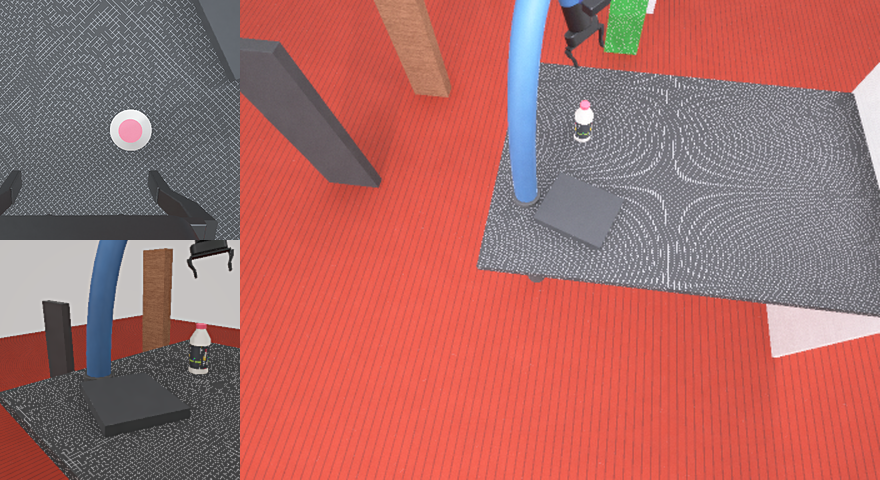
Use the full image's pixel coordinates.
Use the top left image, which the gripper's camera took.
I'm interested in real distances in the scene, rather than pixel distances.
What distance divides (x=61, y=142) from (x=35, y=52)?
0.184 meters

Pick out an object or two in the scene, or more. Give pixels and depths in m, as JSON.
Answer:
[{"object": "bottle", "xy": [130, 130], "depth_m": 0.320}]

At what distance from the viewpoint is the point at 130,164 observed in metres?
0.467

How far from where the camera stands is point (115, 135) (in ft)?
1.154

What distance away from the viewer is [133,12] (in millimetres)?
472

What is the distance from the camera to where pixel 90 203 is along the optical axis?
469 mm

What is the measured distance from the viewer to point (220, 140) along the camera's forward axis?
461mm

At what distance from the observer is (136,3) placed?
472 mm

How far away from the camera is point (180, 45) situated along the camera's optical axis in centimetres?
46.7

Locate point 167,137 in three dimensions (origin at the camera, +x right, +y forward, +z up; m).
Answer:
(0.083, 0.465, -0.032)

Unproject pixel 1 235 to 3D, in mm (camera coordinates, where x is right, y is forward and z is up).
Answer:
(-48, 96, -47)

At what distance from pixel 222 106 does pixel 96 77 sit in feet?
0.749

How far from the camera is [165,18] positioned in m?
0.469
